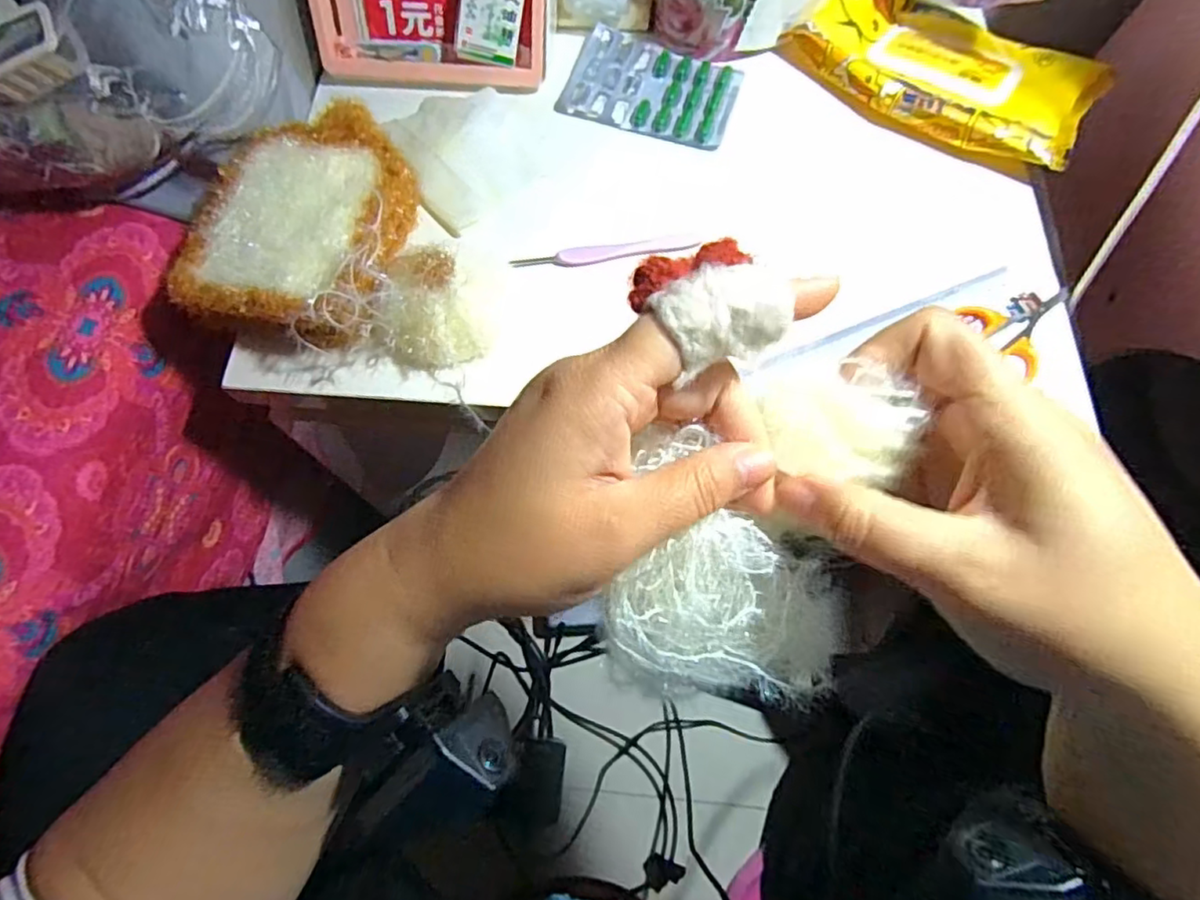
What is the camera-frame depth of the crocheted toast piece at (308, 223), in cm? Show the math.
Opposite edges: (364, 104), (245, 326)
Real size parallel to the image plane ≈ 15.4 cm
Size in pixels = √((364 − 245)² + (326 − 104)²) = 252 px
Focal length ≈ 610 px
Distance from the camera = focal length × real size ÷ size in pixels = 610 × 15.4 ÷ 252 = 37.3 cm
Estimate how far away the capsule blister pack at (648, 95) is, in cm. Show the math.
Opposite edges: (572, 68), (732, 113)
Real size parallel to the image plane ≈ 12.1 cm
Size in pixels = √((732 − 572)² + (113 − 68)²) = 166 px
Distance from the camera = focal length × real size ÷ size in pixels = 610 × 12.1 ÷ 166 = 44.5 cm
